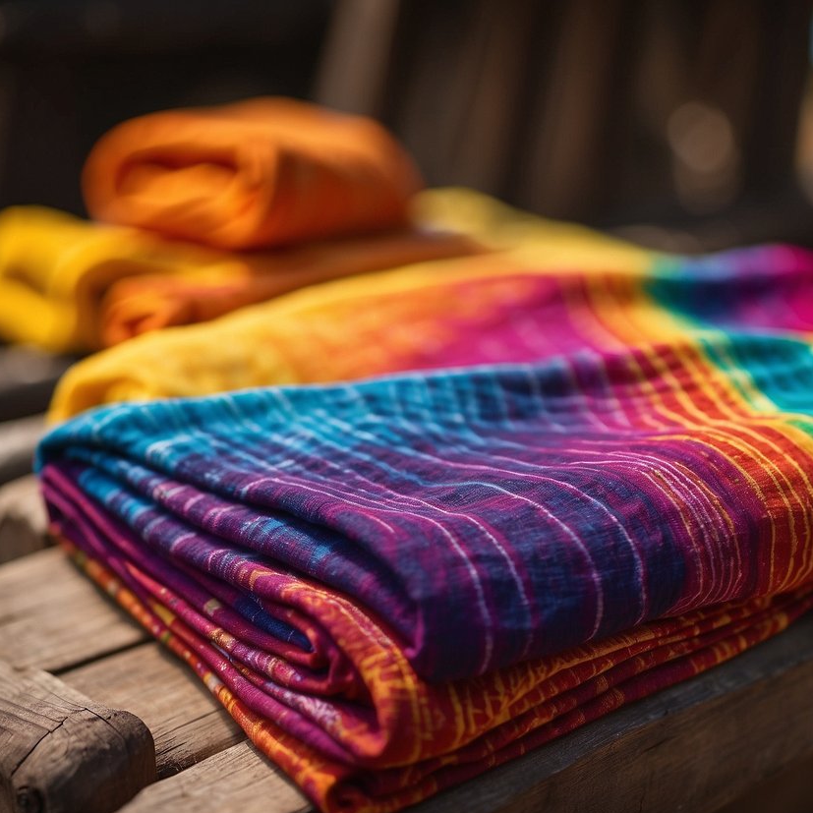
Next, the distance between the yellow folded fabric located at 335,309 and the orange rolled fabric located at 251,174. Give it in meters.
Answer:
0.111
